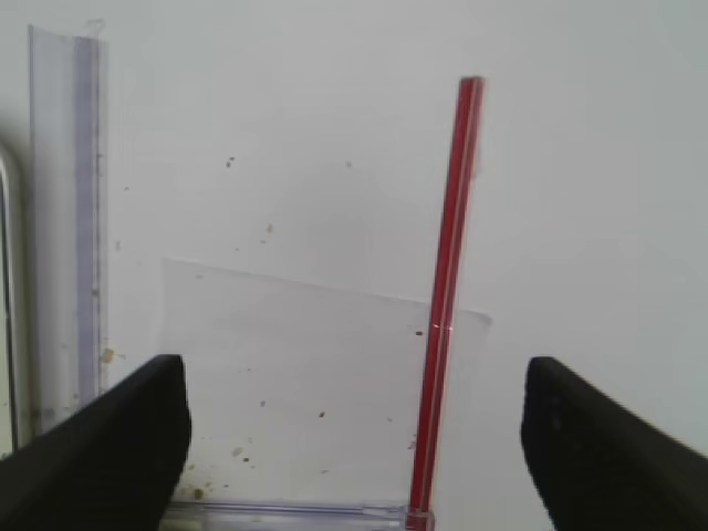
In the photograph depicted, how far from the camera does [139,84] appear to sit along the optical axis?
23.1 cm

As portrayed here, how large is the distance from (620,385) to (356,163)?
6.64 inches

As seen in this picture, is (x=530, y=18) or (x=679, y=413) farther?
(x=679, y=413)

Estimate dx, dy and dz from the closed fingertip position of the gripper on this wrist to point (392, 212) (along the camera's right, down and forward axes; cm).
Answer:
(1.6, -4.9, 12.6)

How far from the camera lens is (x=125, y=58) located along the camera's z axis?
22.8 cm

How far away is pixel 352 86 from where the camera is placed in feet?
0.765

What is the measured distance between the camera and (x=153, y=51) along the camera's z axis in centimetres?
22.8

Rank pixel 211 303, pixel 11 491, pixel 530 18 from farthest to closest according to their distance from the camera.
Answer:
1. pixel 211 303
2. pixel 530 18
3. pixel 11 491

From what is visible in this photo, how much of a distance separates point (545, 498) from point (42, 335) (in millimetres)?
233

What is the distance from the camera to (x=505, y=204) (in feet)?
0.808

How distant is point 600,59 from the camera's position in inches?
9.21

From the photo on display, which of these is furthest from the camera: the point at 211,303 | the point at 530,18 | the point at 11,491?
the point at 211,303

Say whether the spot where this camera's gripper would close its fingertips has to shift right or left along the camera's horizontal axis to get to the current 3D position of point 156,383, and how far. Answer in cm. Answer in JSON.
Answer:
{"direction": "left", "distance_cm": 3.7}

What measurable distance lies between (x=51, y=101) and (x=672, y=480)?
0.252m

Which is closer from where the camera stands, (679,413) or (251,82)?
(251,82)

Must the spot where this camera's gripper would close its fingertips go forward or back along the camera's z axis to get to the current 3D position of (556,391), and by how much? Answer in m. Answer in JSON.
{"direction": "back", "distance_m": 0.018}

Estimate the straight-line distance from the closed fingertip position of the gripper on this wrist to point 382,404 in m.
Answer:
0.153

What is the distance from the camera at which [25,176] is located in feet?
0.776

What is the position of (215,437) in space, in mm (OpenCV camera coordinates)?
(-70, 92, 266)

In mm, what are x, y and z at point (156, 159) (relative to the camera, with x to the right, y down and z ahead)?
(-88, -39, 237)

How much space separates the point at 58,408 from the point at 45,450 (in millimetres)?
210

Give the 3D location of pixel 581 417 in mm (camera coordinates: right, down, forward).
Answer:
(38, 29, 92)

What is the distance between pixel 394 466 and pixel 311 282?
0.104 m

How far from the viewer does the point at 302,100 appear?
0.767 ft

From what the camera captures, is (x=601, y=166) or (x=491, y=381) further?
(x=491, y=381)

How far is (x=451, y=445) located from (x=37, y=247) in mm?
216

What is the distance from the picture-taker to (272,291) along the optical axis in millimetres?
252
